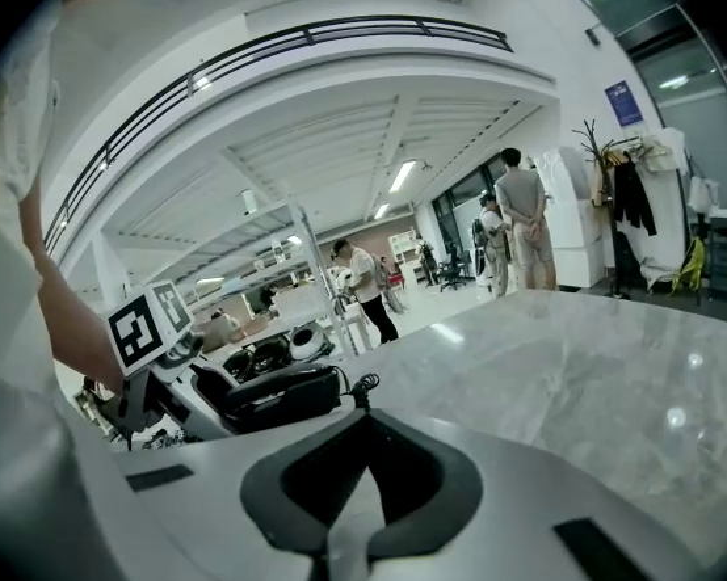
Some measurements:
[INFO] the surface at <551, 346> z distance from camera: 24.0 cm.
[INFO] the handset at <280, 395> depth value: 18.5 cm.
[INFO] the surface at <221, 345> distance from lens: 141.3 cm.
